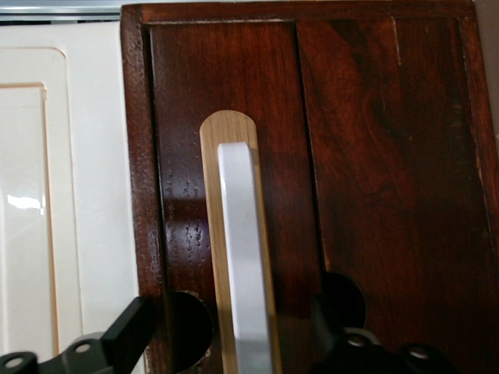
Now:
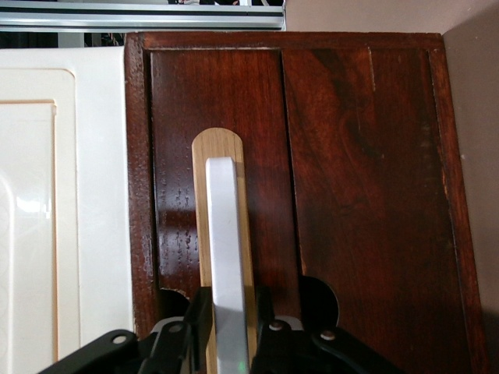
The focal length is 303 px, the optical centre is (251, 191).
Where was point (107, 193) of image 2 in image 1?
[107, 186]
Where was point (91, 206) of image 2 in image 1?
[90, 201]
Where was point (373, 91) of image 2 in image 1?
[398, 66]
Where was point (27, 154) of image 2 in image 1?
[16, 145]
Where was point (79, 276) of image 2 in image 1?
[79, 279]
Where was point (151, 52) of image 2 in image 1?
[151, 27]
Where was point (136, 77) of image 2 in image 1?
[134, 55]
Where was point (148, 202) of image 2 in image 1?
[153, 196]
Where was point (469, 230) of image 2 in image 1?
out of view
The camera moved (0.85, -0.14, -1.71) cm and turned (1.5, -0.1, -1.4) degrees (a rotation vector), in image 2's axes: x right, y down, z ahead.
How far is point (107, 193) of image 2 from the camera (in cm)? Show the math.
Same point in image 1: (107, 186)
Lens distortion: small
Corrected for the turn = (107, 186) rotated by (-1.5, 0.1, 1.4) degrees = (108, 190)
Shift in y = 190 - 193 = -3 px, too small to triangulate
Depth ≈ 17.1 cm
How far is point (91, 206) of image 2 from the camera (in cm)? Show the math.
Same point in image 1: (90, 201)
Lens distortion: small
Corrected for the turn = (90, 201) rotated by (-1.5, 0.1, 1.4) degrees = (90, 205)
Shift in x = 90 - 91 = -1 px, too small to triangulate
Depth ≈ 16.9 cm
